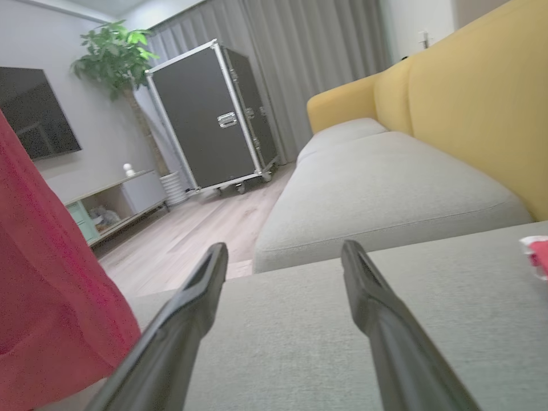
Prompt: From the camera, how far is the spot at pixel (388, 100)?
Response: approximately 179.8 centimeters

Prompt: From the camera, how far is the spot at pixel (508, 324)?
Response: approximately 21.1 centimeters

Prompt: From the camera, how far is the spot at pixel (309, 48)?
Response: approximately 327.0 centimeters

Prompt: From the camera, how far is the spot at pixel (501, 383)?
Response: approximately 17.0 centimeters

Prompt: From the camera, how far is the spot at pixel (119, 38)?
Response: approximately 297.9 centimeters

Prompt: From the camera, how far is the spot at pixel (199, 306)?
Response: approximately 8.0 centimeters

